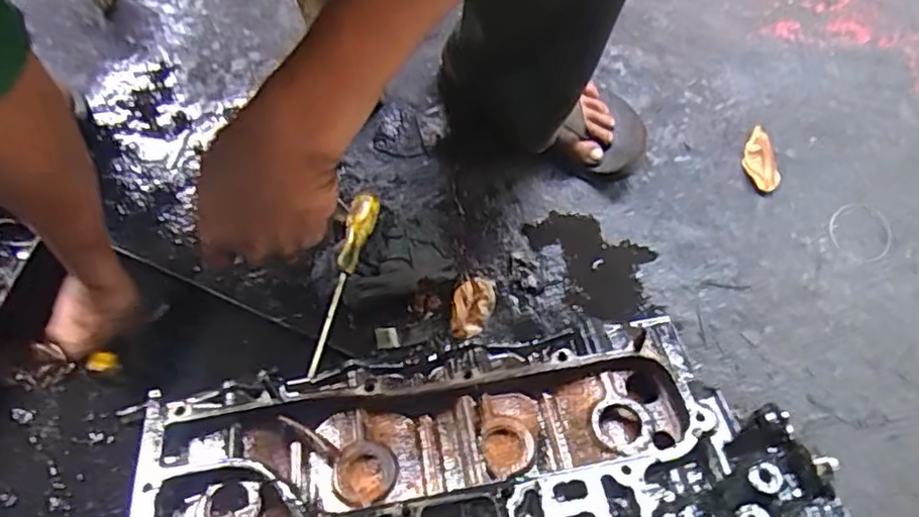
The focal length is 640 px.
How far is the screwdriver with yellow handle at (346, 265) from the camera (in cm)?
73.8
